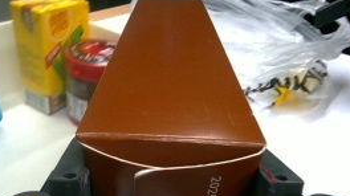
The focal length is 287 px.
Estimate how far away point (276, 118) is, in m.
0.354
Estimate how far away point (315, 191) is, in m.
0.264
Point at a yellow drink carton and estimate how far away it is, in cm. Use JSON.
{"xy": [48, 44], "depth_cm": 26.5}
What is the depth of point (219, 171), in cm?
7.7
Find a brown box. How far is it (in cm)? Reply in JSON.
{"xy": [171, 98], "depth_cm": 9.2}
